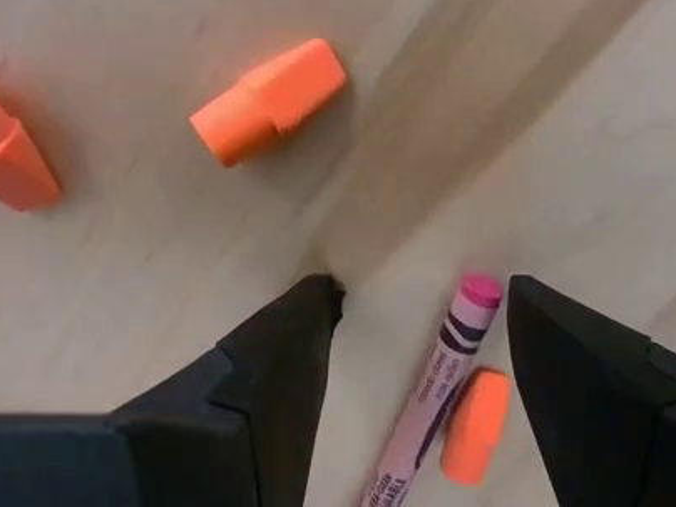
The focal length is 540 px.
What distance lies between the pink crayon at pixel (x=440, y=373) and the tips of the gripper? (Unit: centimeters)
About 1.5 centimeters straight-line.
